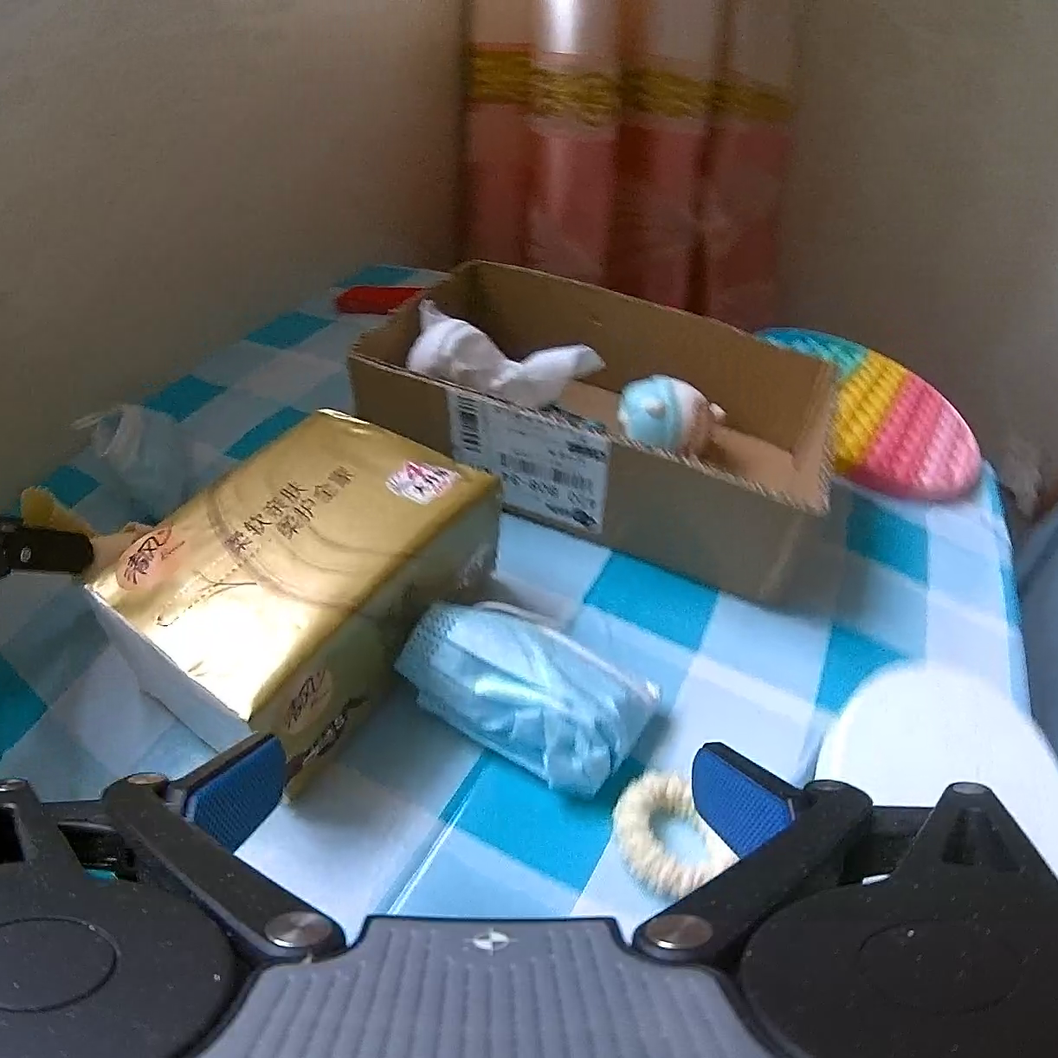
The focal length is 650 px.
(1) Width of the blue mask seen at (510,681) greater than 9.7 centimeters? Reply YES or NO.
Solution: NO
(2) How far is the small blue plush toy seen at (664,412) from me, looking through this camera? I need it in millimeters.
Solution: 298
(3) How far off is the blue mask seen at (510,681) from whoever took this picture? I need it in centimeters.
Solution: 21.0
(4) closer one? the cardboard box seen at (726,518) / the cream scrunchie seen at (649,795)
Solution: cream scrunchie
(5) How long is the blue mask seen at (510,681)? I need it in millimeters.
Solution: 82
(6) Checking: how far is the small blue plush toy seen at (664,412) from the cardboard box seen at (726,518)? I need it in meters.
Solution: 0.077
